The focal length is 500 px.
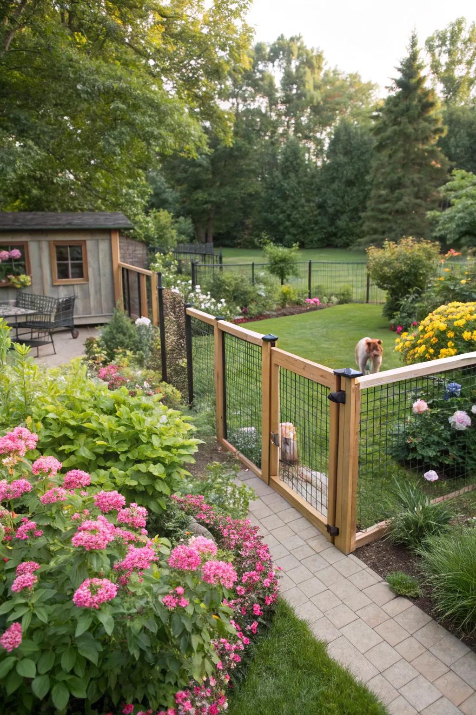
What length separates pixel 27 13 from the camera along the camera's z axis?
12.2 m

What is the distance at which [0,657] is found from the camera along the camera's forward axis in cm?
169

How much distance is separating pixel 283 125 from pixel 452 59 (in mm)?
14126

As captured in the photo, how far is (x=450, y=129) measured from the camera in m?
32.2

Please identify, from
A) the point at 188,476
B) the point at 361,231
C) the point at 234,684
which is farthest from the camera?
the point at 361,231

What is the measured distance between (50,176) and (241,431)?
44.3ft

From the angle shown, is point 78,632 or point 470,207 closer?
point 78,632

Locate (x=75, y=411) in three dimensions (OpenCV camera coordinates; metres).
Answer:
(-1.13, 0.37, 3.49)

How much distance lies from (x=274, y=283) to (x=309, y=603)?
11.6m

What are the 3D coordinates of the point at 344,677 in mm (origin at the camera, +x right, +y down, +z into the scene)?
(527, 1581, 2488)

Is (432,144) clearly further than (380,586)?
Yes

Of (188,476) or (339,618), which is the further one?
(188,476)

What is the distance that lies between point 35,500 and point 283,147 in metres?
38.2

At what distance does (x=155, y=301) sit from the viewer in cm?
852

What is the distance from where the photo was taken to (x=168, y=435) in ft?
10.7

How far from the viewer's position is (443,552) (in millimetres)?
3016

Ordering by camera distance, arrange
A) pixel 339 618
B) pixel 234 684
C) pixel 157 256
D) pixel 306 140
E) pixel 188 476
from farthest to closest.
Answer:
pixel 306 140 > pixel 157 256 > pixel 188 476 > pixel 339 618 > pixel 234 684

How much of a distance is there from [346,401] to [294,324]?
8688mm

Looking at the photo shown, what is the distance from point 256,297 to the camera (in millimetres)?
13125

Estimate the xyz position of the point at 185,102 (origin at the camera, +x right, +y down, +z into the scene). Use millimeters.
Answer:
(-1753, -8473, 16734)

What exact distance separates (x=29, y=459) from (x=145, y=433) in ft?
2.31

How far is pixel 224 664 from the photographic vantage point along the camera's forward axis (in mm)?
2346

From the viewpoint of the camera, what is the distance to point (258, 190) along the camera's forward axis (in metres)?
36.4
